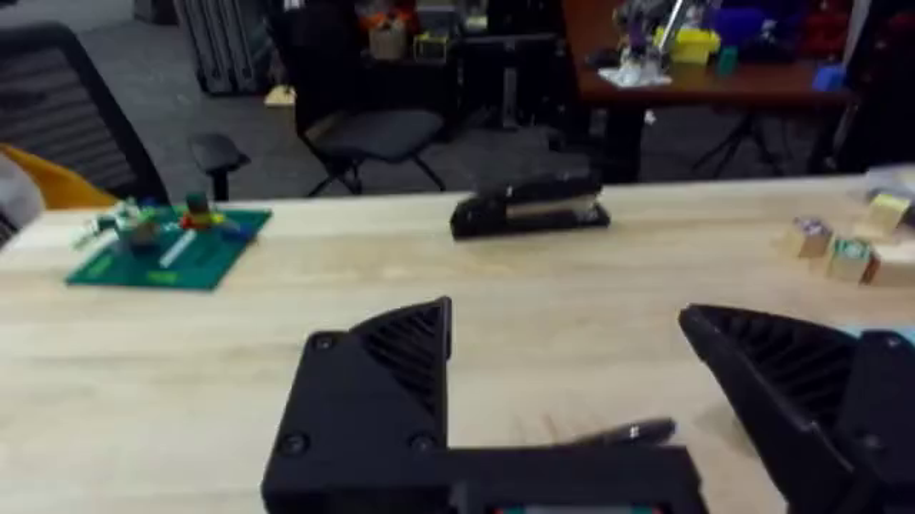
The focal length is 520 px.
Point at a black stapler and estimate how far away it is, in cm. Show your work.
Location: (541, 204)
Edges: (455, 210), (594, 198)
Span in the image = sqrt((594 - 455)^2 + (210 - 198)^2) = 140 px
Actual span ≈ 16.2 cm
Depth = focal length * actual span / span in the image = 520 * 16.2 / 140 = 60.2 cm
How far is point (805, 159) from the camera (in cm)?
231.5
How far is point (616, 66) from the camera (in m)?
1.399
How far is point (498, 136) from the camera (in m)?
2.653
